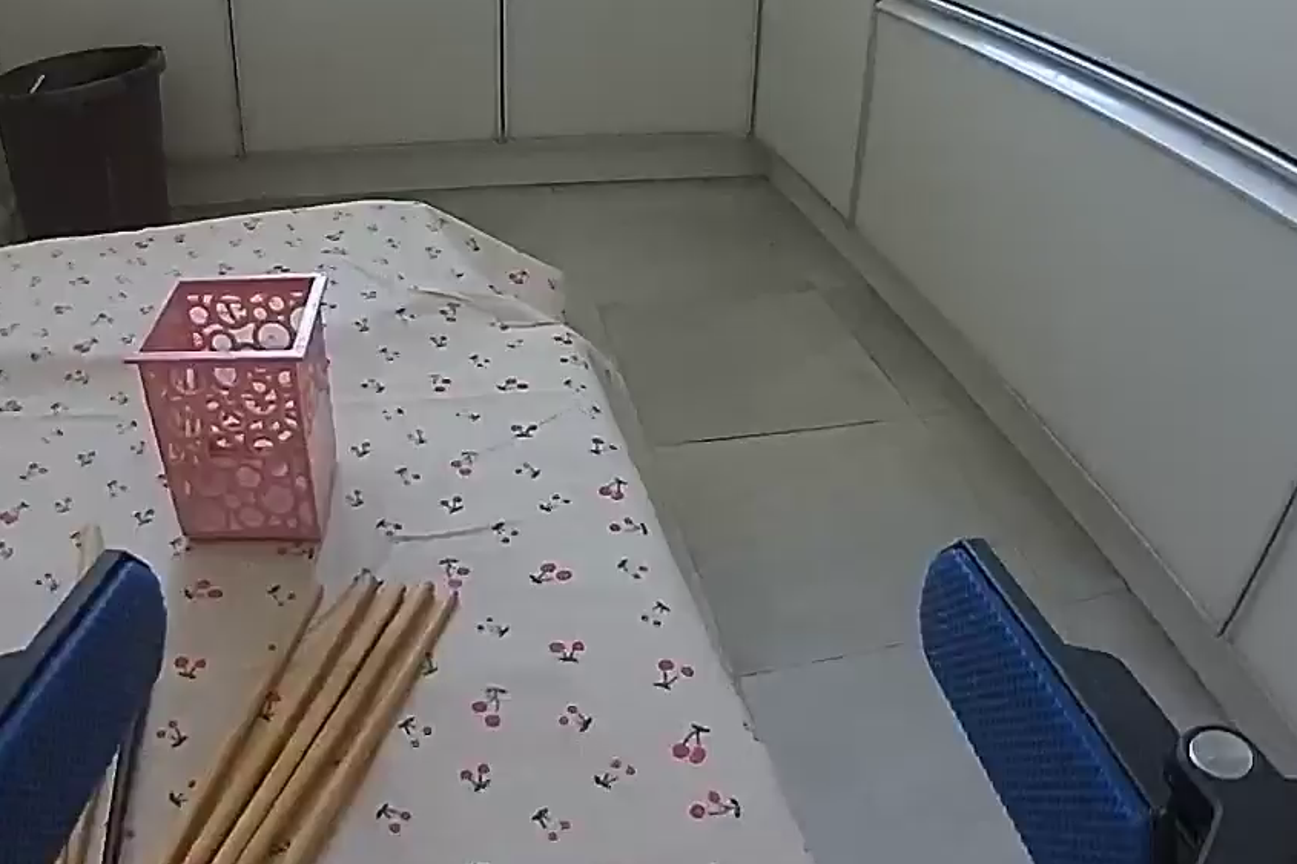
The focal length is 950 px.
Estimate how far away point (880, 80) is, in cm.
106.0
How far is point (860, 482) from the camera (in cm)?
86.0
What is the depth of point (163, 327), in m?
0.401
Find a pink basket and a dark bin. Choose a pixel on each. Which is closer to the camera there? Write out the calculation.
Pink basket: at (232, 359), depth: about 36.6 cm
Dark bin: at (79, 117), depth: about 106.9 cm
Comparison: 36.6 < 106.9
Closer: pink basket
